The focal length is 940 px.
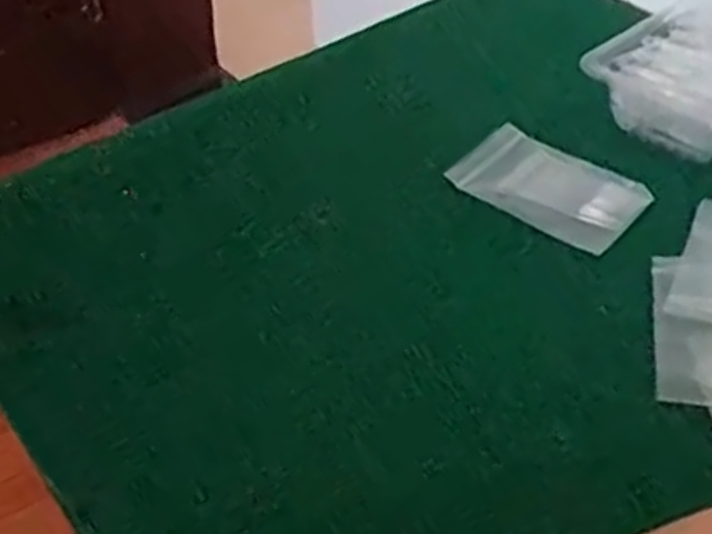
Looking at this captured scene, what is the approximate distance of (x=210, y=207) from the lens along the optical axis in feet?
2.56

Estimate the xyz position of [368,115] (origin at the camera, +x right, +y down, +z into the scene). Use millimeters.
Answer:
(11, -133, 825)

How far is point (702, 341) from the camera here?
52.7cm

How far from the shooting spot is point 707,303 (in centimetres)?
54.3

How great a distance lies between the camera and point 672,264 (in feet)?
1.88

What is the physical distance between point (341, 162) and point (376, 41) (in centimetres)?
10.7

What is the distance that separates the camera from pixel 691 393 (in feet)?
1.66

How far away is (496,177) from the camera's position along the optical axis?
636mm

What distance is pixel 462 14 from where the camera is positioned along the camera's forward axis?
827 millimetres

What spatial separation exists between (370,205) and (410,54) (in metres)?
0.14

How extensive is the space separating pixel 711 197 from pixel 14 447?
451 millimetres

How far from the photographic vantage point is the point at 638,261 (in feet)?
1.91

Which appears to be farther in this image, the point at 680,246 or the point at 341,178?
the point at 341,178

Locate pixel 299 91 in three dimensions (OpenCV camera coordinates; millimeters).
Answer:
(-48, -150, 807)

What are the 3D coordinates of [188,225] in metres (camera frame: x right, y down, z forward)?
(-0.139, -0.034, 0.777)

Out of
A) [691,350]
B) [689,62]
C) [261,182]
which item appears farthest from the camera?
[261,182]

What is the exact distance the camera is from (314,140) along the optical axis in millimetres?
815

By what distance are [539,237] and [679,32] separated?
8.22 inches

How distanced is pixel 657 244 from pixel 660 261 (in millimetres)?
16

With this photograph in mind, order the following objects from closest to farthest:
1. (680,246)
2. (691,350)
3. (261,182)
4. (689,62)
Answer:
(691,350) < (680,246) < (689,62) < (261,182)

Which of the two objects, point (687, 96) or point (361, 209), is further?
point (361, 209)

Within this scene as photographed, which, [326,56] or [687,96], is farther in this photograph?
[326,56]

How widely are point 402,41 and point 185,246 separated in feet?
0.84
